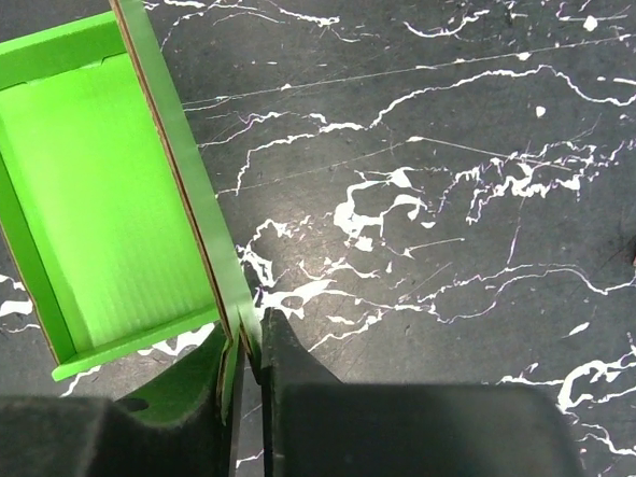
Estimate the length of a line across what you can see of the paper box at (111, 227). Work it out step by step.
True span ≈ 12.8 cm
Opposite edges: (38, 33), (155, 341)
Span in pixels = √((155 - 38)² + (341 - 33)²) = 329 px
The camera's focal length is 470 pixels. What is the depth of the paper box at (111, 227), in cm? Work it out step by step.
Distance from the camera = focal length · true span / span in pixels = 470 · 12.8 / 329 = 18.3 cm
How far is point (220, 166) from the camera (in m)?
0.208
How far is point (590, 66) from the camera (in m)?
0.217
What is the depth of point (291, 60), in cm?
21.1
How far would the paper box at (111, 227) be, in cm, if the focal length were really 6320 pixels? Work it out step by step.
Distance from the camera = focal length · true span / span in pixels = 6320 · 12.8 / 329 = 245.9 cm
